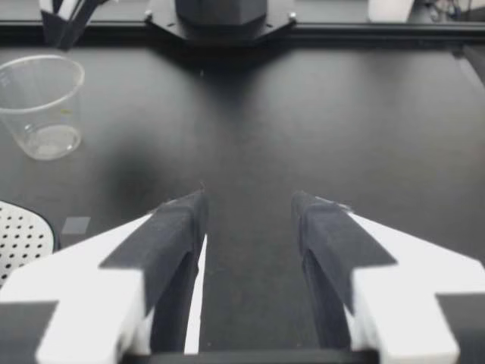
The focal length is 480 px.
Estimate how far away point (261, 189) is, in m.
0.441
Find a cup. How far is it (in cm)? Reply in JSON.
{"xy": [39, 85], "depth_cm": 47.3}
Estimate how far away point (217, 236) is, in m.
0.401
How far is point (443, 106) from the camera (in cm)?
53.4
